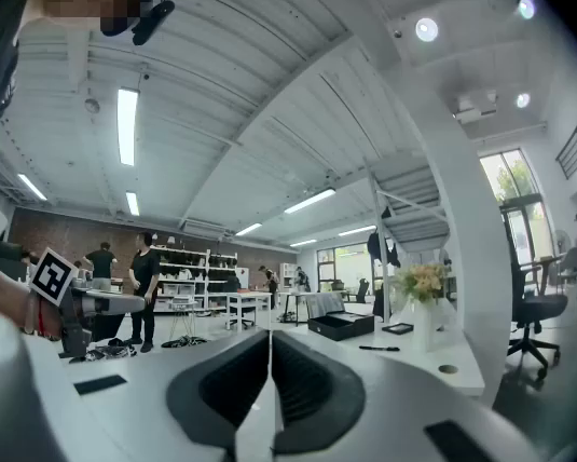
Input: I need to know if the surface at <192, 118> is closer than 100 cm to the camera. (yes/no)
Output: no
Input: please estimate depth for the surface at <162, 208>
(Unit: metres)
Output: The surface at <162, 208> appears at a camera distance of 3.689 m.
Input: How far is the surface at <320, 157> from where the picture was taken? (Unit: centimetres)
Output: Seen from the camera, the surface at <320, 157> lies at a depth of 260.1 cm.
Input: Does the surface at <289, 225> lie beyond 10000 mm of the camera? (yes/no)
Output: no
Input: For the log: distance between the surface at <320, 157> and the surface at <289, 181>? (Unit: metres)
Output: The distance of the surface at <320, 157> from the surface at <289, 181> is about 0.863 m.
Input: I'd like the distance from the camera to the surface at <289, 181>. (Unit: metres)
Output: The surface at <289, 181> sits 3.255 m from the camera.
